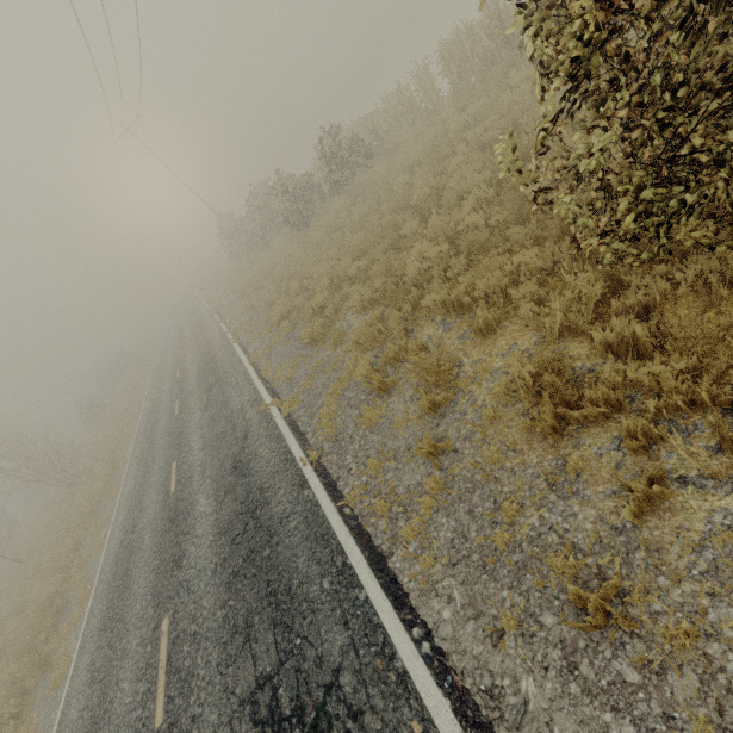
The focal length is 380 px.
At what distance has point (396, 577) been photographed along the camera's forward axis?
168 inches

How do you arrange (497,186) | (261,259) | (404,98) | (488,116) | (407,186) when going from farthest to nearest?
(261,259) → (404,98) → (407,186) → (488,116) → (497,186)

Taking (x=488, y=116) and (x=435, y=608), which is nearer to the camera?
(x=435, y=608)

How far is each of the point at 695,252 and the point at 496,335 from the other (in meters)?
2.32

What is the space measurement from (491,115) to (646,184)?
9228mm

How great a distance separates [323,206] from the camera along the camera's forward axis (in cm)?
1982

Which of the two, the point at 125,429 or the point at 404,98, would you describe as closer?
the point at 404,98

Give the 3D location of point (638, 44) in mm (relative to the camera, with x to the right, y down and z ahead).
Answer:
(1628, -1929, 2289)

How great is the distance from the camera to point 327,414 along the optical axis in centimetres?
739

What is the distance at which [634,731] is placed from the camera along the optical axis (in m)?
2.45

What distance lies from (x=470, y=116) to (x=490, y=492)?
37.9 feet

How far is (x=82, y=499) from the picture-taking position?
64.2 ft

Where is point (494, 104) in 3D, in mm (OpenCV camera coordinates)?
(3521, -7242, 10535)

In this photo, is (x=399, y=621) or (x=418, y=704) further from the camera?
(x=399, y=621)

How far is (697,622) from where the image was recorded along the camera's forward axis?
2539 mm

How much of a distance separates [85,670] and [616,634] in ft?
33.4

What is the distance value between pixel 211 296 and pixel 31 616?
25.3 meters

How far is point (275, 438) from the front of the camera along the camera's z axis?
812cm

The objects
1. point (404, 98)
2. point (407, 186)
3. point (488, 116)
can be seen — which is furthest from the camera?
point (404, 98)

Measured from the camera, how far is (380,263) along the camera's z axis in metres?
8.86

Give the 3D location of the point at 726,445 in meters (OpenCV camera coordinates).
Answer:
(2.71, 0.59, 2.89)

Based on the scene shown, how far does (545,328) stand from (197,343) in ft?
70.7
